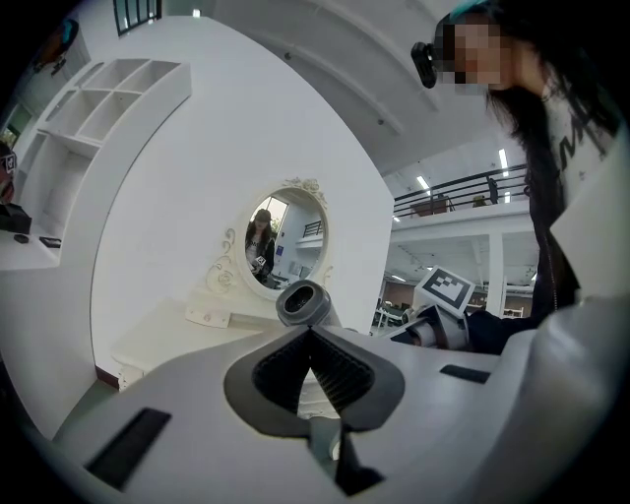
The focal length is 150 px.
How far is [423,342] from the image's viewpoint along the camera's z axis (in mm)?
121

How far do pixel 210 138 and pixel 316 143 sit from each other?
660 mm

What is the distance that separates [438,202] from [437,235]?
0.875m

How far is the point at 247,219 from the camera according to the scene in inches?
26.19

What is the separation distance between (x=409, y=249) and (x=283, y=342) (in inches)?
168.71

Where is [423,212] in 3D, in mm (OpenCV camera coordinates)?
(2440, -857, 2743)

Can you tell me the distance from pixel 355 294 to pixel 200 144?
1334 millimetres

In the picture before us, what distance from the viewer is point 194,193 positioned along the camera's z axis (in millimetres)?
568

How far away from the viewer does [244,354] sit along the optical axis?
63mm

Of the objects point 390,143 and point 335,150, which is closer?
point 335,150

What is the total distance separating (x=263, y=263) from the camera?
73.8cm

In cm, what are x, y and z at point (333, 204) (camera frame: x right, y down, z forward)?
(13.6, -30.0, 91.5)

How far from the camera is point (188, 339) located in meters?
0.343

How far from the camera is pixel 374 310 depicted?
1156 mm

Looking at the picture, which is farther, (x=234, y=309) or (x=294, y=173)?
(x=294, y=173)

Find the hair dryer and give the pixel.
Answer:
(302, 302)

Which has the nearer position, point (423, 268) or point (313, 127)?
point (313, 127)

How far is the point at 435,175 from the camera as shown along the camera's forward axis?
353.7 centimetres
